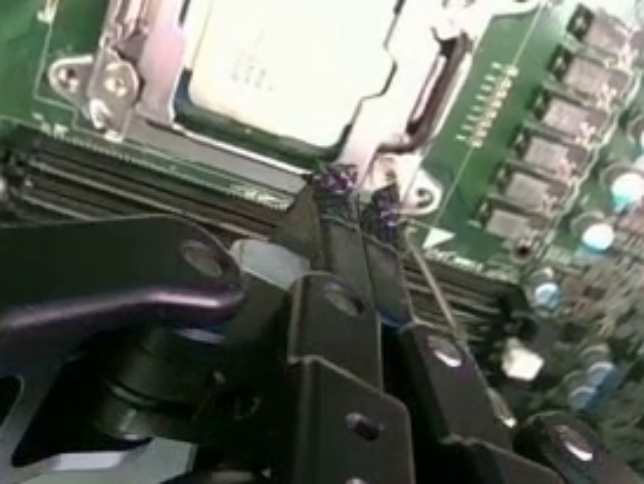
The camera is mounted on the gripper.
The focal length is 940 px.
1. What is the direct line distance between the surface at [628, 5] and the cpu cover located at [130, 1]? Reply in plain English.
Straight-line distance, the surface at [628, 5] to the cpu cover located at [130, 1]: 11.5 centimeters.
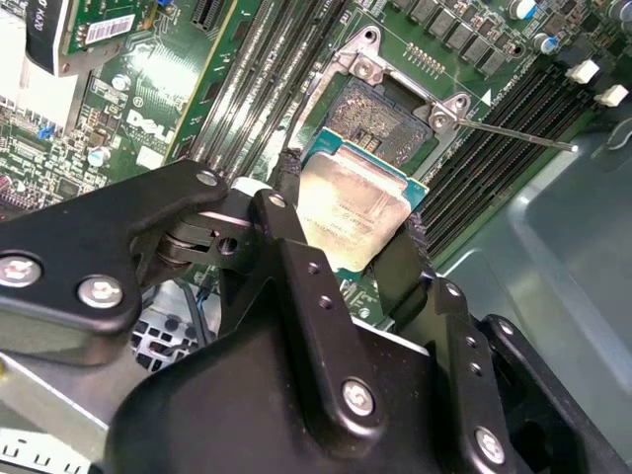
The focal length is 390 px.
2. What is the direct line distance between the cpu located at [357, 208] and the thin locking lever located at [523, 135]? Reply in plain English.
Straight-line distance, the cpu located at [357, 208] to the thin locking lever located at [523, 135]: 11.3 centimeters.
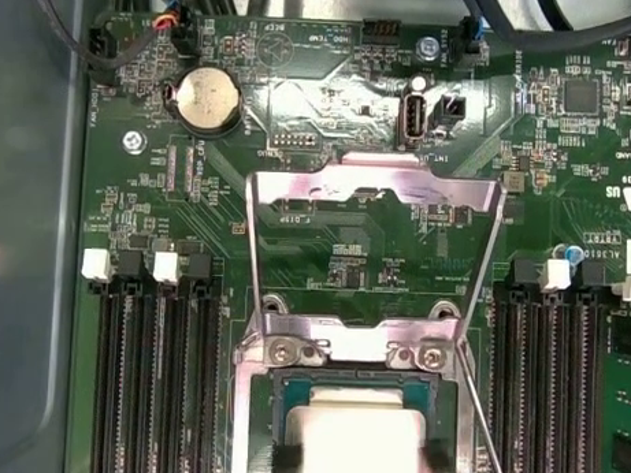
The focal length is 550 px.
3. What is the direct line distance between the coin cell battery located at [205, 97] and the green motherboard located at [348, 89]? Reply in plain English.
Straight-line distance, the coin cell battery located at [205, 97] to the green motherboard located at [348, 89]: 4.6 centimeters.
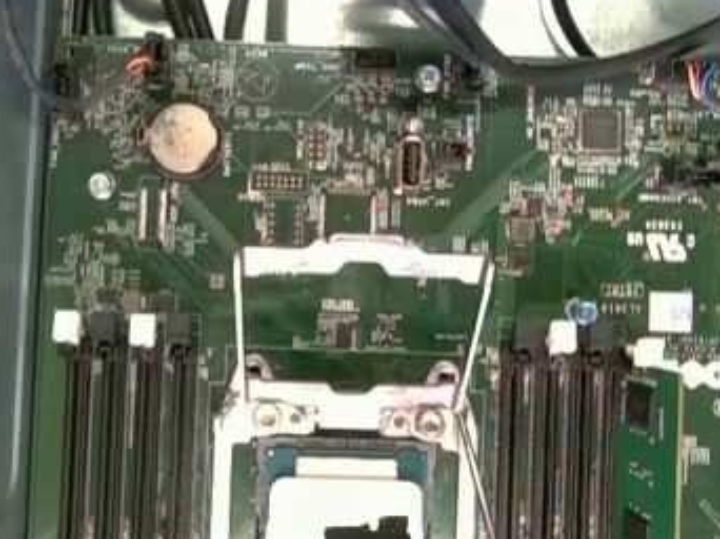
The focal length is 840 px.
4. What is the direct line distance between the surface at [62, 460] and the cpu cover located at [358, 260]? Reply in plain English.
Straight-line distance, the surface at [62, 460] to the cpu cover located at [358, 260]: 10.2 centimeters.
